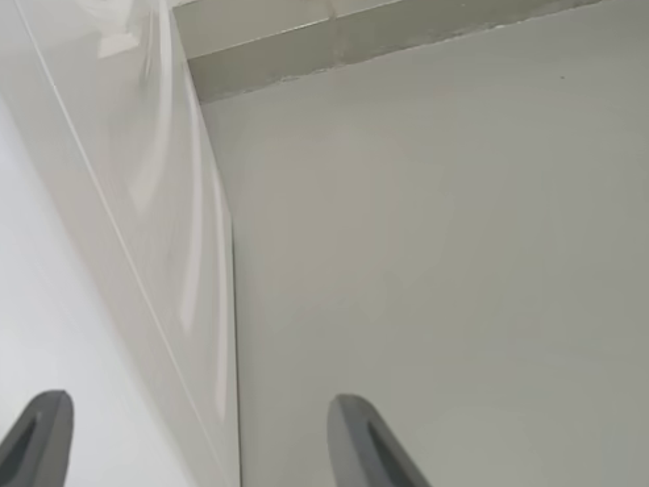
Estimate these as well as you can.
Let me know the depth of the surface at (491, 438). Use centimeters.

45.6

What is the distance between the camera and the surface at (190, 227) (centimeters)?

43.6

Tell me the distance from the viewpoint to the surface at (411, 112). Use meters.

0.797

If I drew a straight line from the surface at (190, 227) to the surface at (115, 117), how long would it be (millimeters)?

144

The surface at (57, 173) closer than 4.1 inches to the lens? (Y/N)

N.

